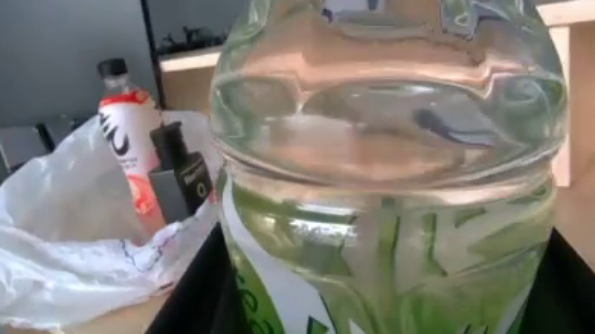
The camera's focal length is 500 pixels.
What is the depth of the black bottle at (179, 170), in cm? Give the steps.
True span ~ 6.0 cm
Endpoints: (150, 181), (203, 162)
Span in pixels = sqrt((203 - 150)**2 + (181 - 162)**2) = 56 px
Distance from the camera = focal length * true span / span in pixels = 500 * 6.0 / 56 = 53.6 cm
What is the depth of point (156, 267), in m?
0.440
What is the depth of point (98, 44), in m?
0.968
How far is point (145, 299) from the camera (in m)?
0.445
